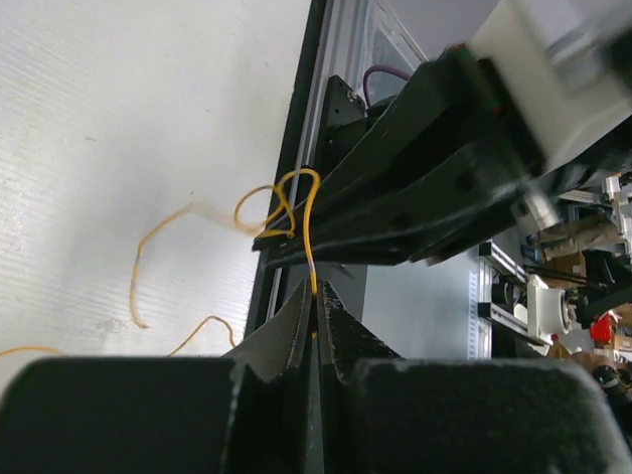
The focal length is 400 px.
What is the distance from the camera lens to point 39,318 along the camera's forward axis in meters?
0.242

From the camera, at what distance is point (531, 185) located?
0.484 feet

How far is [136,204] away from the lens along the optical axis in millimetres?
296

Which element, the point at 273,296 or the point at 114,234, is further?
the point at 273,296

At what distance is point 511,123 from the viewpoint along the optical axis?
0.485 ft

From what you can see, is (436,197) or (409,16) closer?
(436,197)

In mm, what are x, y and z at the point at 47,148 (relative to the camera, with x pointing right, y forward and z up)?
(-175, 257, 58)

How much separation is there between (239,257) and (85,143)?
151 millimetres

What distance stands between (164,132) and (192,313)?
0.487ft

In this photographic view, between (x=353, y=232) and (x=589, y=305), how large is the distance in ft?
3.215

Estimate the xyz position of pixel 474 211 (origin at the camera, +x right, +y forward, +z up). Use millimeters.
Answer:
(60, 150, 10)

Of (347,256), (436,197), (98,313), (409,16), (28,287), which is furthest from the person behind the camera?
(409,16)

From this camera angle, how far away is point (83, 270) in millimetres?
264

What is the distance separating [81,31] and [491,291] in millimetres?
826

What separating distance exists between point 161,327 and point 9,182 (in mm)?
137

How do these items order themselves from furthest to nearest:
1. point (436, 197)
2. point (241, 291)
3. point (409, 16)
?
point (409, 16) → point (241, 291) → point (436, 197)

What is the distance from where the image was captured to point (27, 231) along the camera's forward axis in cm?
24.3

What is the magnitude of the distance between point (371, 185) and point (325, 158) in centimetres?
28.3

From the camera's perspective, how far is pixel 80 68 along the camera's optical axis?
278 millimetres

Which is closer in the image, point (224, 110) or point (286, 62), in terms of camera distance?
point (224, 110)

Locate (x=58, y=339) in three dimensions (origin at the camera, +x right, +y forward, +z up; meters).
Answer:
(-0.163, 0.248, -0.065)

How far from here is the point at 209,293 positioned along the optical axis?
335 mm

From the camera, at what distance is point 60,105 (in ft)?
0.871
